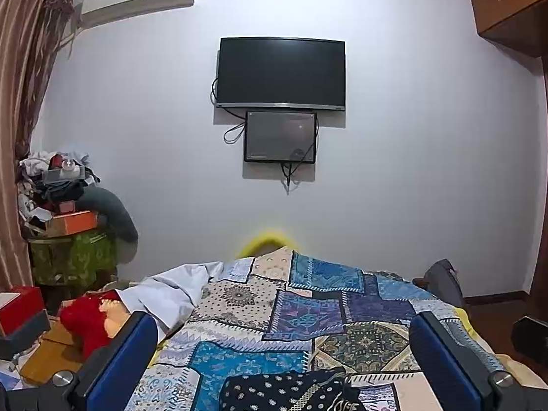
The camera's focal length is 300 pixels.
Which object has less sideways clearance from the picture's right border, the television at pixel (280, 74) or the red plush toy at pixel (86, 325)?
the television
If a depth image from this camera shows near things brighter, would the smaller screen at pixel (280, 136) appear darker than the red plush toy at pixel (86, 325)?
yes
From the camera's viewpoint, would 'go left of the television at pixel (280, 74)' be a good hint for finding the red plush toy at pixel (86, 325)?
yes
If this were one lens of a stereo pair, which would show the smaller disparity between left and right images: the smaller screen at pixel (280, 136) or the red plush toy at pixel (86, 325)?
the smaller screen
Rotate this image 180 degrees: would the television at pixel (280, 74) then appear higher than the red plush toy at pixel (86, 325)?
no
